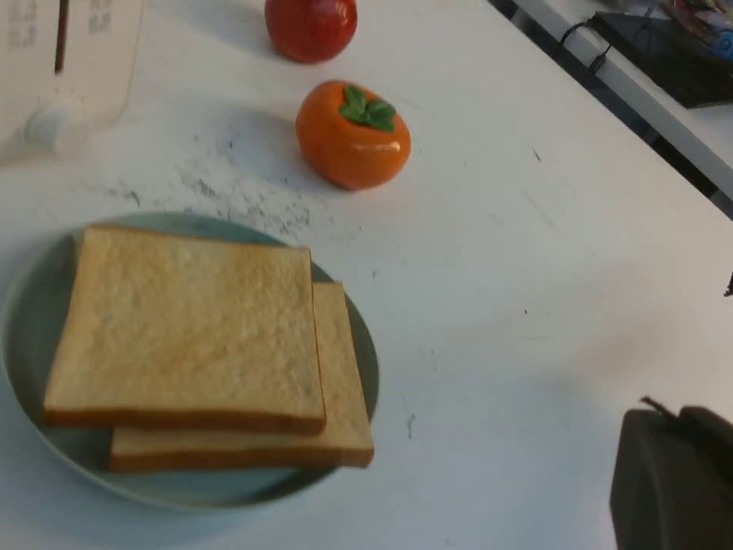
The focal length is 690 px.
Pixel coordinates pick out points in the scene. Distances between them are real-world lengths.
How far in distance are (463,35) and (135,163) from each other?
0.51 m

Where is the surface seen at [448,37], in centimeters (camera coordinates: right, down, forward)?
(9.5, -27.4, 79.5)

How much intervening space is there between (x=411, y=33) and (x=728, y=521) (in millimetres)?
727

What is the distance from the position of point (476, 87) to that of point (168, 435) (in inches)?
21.94

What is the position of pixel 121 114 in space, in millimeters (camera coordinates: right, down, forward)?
(-162, -106, 469)

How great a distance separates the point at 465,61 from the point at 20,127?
51.0cm

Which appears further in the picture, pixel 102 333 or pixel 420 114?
pixel 420 114

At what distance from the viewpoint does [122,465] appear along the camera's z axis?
28.4 cm

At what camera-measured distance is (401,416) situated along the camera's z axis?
386mm

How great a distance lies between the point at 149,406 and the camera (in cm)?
28.2

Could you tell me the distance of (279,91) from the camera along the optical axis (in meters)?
0.57

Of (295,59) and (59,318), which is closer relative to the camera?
(59,318)

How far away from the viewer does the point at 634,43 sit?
3.391 feet

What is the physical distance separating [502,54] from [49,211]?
616 mm

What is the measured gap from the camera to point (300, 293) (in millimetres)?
356

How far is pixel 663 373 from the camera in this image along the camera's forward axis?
532 millimetres

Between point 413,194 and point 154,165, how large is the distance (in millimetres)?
195

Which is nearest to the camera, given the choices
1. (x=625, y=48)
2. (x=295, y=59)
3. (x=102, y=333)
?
(x=102, y=333)

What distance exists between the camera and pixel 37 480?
28.4 cm

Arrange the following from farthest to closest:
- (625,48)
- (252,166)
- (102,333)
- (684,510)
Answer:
(625,48) > (252,166) > (102,333) > (684,510)

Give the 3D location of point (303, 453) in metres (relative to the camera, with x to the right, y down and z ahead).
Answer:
(-0.028, 0.080, 0.310)

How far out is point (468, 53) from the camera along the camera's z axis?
2.597 ft
